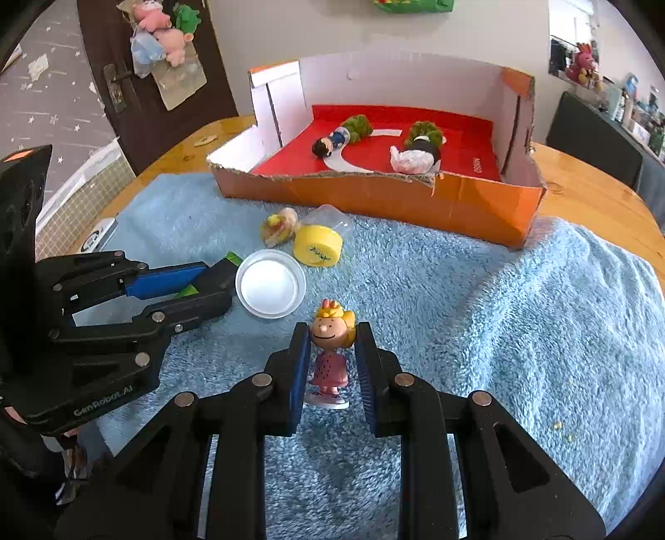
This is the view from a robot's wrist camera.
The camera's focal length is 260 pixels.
### Would the yellow cap at pixel (x=317, y=244) have a bigger row number than the pink-dressed doll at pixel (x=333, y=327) in an image array where row 0 is the top?
no

### Suppose the image is rotated 180 degrees. Which of the pink-dressed doll or the yellow cap at pixel (x=317, y=244) would end up nearer the top edge?
the pink-dressed doll

